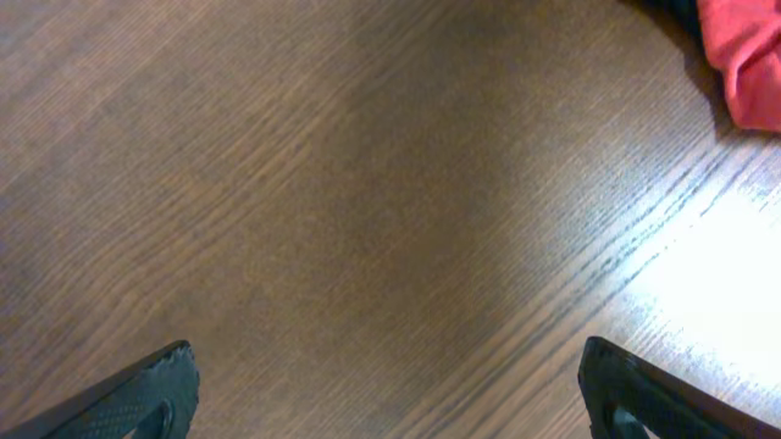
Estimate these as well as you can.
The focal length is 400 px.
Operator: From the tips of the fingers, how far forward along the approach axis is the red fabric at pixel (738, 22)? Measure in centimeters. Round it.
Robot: 15
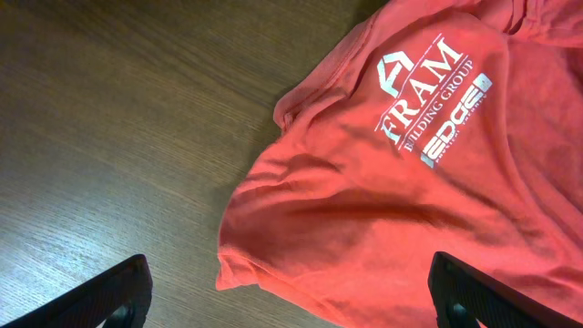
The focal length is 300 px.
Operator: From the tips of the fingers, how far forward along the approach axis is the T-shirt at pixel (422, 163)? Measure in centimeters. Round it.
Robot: 16
